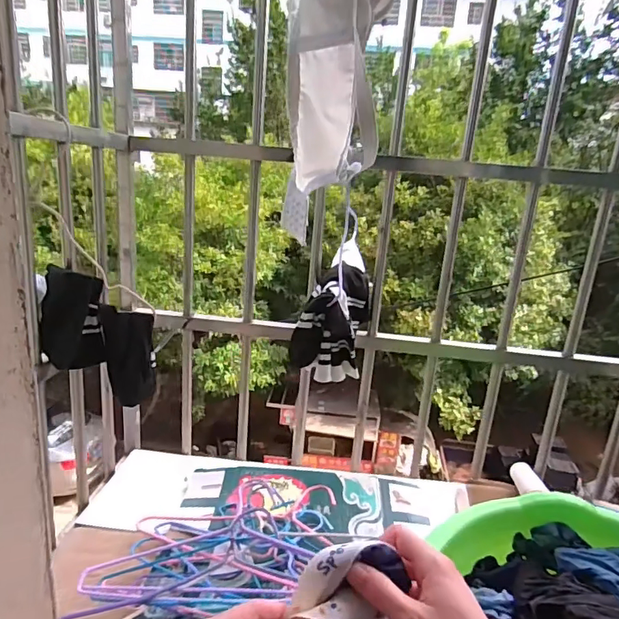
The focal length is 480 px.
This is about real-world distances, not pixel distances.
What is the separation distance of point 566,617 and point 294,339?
45.6 centimetres

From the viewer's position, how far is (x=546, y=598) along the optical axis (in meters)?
0.49

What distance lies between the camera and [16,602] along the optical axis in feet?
1.35

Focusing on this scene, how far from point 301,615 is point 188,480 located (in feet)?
2.06

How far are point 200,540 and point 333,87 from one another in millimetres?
642

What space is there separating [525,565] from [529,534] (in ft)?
0.12

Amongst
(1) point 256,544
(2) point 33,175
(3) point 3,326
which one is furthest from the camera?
(2) point 33,175

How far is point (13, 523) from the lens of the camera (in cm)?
40.0

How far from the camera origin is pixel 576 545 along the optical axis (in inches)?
23.16

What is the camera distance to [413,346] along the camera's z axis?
90.1 cm

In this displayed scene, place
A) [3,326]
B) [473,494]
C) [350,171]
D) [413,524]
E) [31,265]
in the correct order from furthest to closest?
[473,494], [413,524], [31,265], [350,171], [3,326]

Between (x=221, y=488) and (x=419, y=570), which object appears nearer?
(x=419, y=570)

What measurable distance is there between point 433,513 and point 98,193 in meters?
0.77

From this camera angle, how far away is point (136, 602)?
607 millimetres

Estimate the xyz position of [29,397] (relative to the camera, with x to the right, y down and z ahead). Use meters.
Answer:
(-0.240, 0.075, 0.404)

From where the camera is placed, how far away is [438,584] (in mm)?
304

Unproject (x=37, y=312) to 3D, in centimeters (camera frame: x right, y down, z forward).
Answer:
(-36.2, 0.4, 63.1)

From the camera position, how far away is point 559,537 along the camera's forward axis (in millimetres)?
589

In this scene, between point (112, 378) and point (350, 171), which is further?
point (112, 378)

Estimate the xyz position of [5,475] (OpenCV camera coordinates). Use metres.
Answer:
(-0.249, 0.136, 0.386)

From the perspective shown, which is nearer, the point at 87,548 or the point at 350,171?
the point at 350,171

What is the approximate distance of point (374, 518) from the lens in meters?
0.80

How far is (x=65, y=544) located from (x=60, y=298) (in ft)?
1.27
